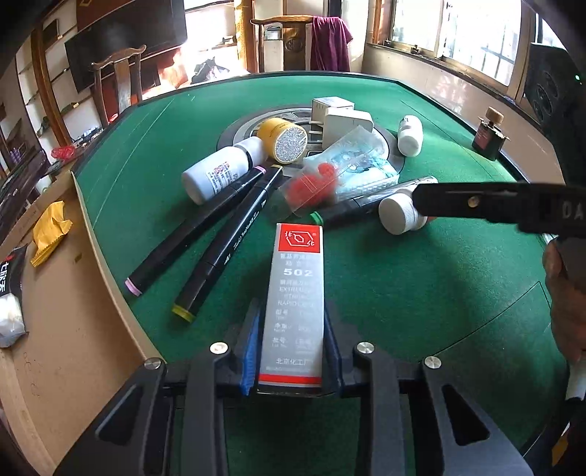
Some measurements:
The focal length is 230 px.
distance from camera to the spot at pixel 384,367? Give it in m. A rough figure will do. 0.06 m
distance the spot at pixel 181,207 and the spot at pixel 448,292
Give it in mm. 226 mm
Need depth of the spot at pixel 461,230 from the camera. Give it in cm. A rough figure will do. 16 cm
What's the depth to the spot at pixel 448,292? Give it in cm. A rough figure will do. 13 cm
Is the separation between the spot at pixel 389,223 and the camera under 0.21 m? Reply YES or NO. YES
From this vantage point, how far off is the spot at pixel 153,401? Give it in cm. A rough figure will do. 5 cm
